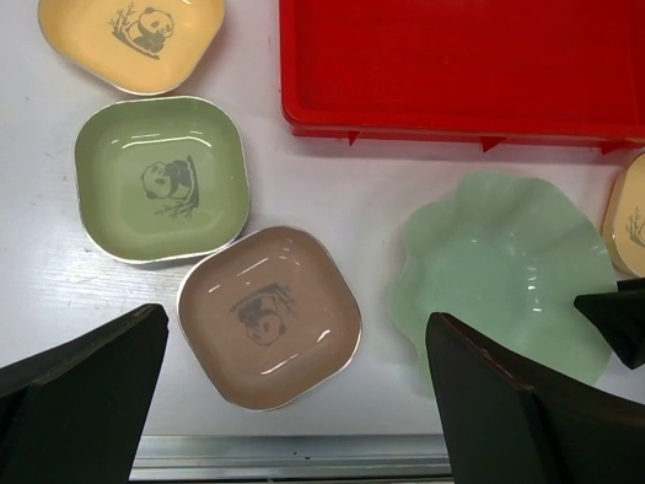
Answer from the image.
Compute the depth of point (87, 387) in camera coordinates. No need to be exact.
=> 10 cm
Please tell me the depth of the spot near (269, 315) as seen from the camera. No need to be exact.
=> 45 cm
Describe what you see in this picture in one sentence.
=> Several small square dishes with panda designs, a pale green wavy-edged dish and a red plastic tray sit on a white surface, with dark gripper fingers at the edges.
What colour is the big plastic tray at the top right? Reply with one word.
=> Red
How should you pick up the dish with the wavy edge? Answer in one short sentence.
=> Grip its rim gently and keep it level as you lift.
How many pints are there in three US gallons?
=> 24 pints
